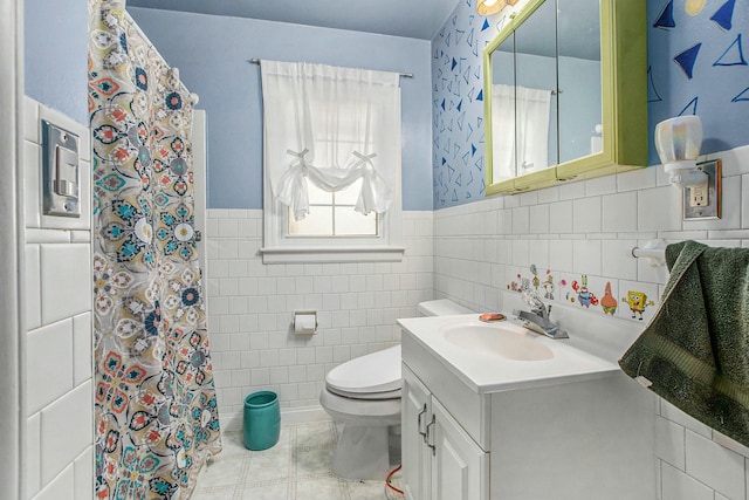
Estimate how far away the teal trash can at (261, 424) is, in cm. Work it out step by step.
Edge pixels: (262, 390), (262, 450)
Actual span ≈ 32.2 cm
Apparent span = 450 − 390 = 60 px
Focal length ≈ 370 px
Depth = focal length × actual span / apparent span = 370 × 32.2 / 60 = 198.6 cm
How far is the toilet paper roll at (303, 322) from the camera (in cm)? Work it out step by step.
Edge pixels: (293, 323), (317, 323)
Actual span ≈ 14.7 cm
Apparent span = 317 − 293 = 24 px
Depth = focal length × actual span / apparent span = 370 × 14.7 / 24 = 226.6 cm
